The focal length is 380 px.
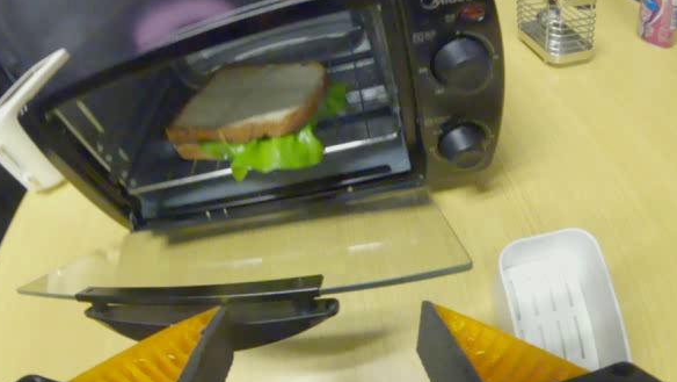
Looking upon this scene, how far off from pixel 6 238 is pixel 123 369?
548 millimetres

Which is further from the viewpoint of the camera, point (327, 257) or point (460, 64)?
point (327, 257)

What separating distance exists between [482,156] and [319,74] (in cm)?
14.9

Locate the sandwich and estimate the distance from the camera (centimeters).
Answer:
[260, 119], 26.8 centimeters

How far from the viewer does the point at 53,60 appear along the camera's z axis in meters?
0.454

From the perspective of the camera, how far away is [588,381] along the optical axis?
0.069 meters

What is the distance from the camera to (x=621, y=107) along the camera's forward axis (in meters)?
0.329

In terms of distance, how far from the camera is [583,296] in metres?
0.218

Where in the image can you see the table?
[676,143]

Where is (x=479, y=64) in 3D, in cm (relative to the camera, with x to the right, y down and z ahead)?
(8.3, -8.3, 19.8)

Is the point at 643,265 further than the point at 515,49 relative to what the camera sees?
No

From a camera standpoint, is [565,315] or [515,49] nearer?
[565,315]

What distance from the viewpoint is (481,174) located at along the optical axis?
0.322 meters

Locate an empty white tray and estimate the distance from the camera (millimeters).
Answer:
(561,298), 226 millimeters

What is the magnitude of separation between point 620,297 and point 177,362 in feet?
0.955

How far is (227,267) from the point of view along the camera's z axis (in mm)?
316

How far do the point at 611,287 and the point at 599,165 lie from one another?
0.167 meters

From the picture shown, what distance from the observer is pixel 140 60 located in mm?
198

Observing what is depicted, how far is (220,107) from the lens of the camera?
0.961 feet

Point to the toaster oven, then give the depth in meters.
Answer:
[295,84], 0.291 meters

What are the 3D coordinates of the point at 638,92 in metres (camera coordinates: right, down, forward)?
(0.365, -0.128, 0.337)

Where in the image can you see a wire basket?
(557, 17)
